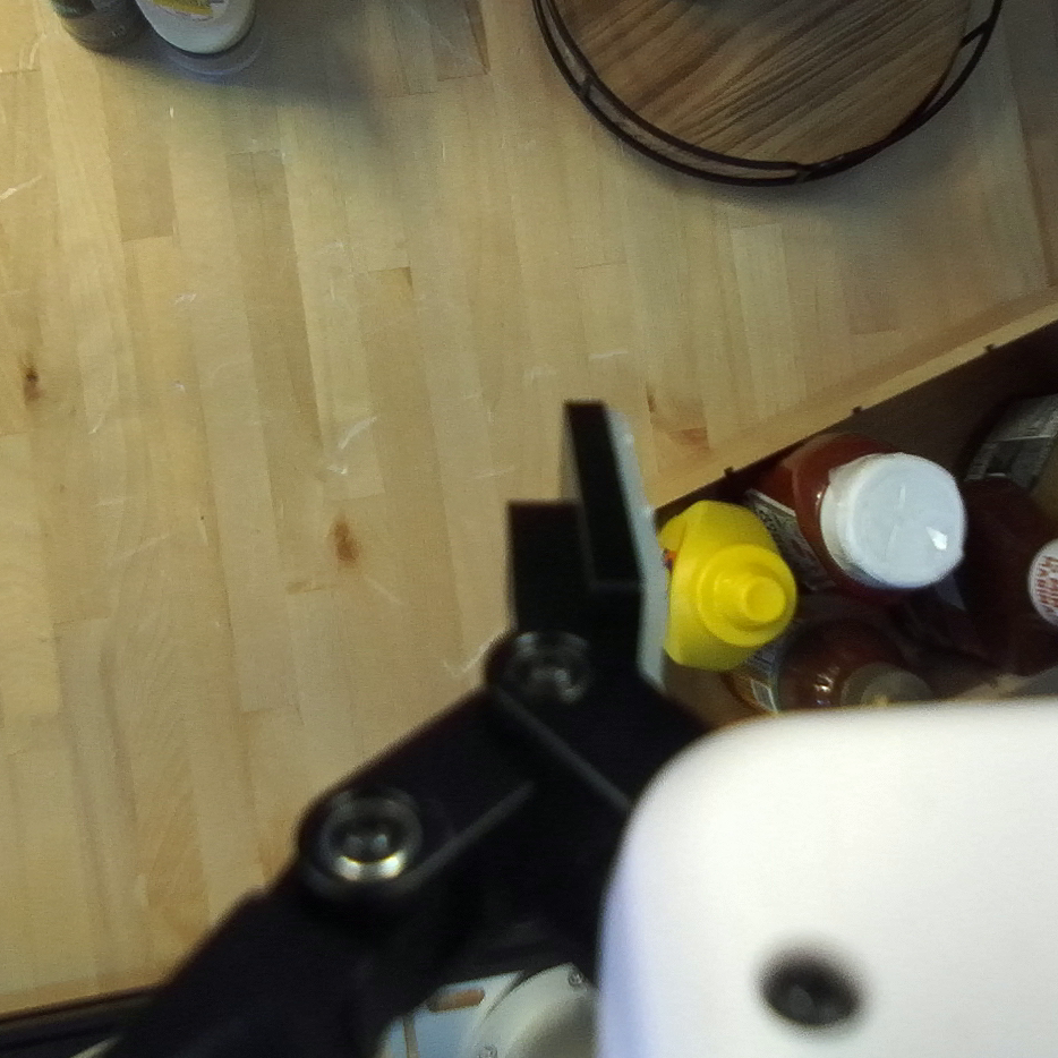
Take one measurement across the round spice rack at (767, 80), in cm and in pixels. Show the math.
Real size ≈ 24.5 cm
Opposite edges: (535, 10), (1000, 10)
Size in the image = 1000 - 535 = 465 px
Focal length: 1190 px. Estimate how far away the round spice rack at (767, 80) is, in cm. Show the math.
Depth = focal length × real size / size in the image = 1190 × 24.5 / 465 = 62.7 cm
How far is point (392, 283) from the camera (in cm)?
60.5
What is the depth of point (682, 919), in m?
0.078
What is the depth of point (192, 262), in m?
0.597
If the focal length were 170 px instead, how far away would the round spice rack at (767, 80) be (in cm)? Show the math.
Depth = focal length × real size / size in the image = 170 × 24.5 / 465 = 9.0 cm
